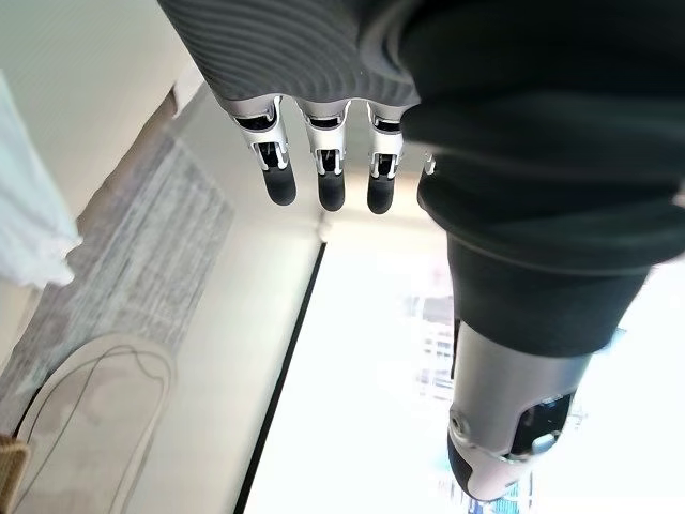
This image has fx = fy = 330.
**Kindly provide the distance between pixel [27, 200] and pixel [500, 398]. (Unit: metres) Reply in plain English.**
The real-world distance between pixel [27, 200] and pixel [500, 398] is approximately 0.373 m.

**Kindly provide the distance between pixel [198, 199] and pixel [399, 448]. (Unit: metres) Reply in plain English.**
The real-world distance between pixel [198, 199] and pixel [399, 448] is approximately 1.548 m.

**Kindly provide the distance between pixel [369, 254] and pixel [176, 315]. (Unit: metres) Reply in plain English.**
The real-world distance between pixel [369, 254] and pixel [176, 315] is approximately 1.485 m.

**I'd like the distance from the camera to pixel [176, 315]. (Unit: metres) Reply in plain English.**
The range from the camera to pixel [176, 315] is 1.067 m.

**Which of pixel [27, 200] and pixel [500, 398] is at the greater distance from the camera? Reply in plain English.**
Of pixel [27, 200] and pixel [500, 398], the camera is farther from pixel [27, 200].

